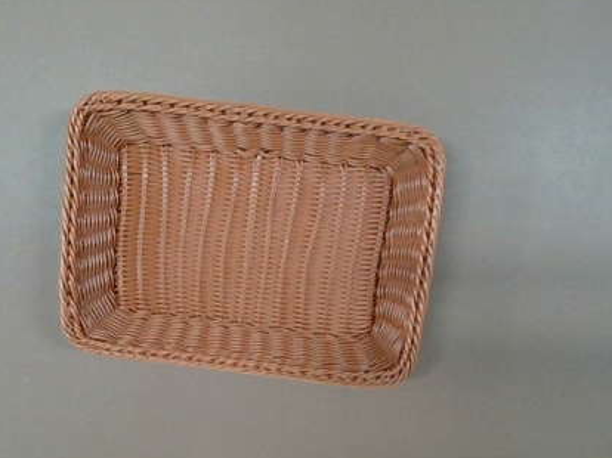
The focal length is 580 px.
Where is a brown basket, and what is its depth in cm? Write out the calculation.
Location: (243, 237)
Endpoints: (63, 217), (432, 260)
Apparent size = sqrt((432 - 63)^2 + (260 - 217)^2) = 371 px
Physical size ≈ 34.3 cm
Depth = focal length * physical size / apparent size = 580 * 34.3 / 371 = 53.6 cm
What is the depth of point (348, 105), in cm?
56.6
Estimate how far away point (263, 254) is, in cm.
59.0
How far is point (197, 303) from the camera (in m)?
0.601
